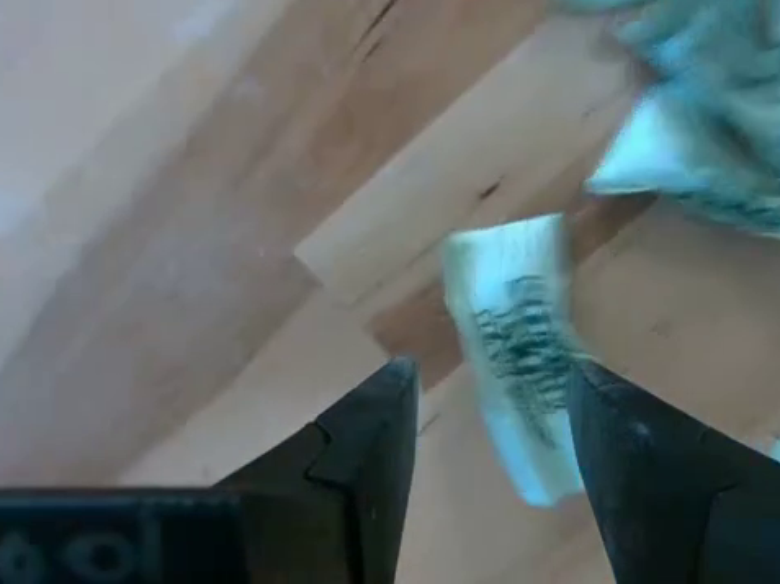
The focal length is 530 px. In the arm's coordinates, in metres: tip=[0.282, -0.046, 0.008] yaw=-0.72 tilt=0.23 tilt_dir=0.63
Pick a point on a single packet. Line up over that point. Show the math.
Single packet: pixel (533, 462)
Where the gripper would land: (496, 379)
Error right in the picture: about 0.008 m
Error up in the picture: about -0.020 m
Picture right, in the arm's axes = (cos(yaw), sin(yaw)) = (cos(-0.72), sin(-0.72)) = (0.752, -0.659)
Picture up, in the arm's axes = (-sin(yaw), cos(yaw)) = (0.659, 0.752)
Move = error right * picture right + error up * picture up = 0.008 * (0.752, -0.659) + (-0.020) * (0.659, 0.752) = (-0.007, -0.020) m
Goal = tip + move = (0.282, -0.046) + (-0.007, -0.020) = (0.275, -0.066) m
Length of the move = sqrt((-0.007)^2 + (-0.020)^2) = 0.021 m
Lined up to begin with (within 0.02 m)? 0.021 >= 0.02, so no
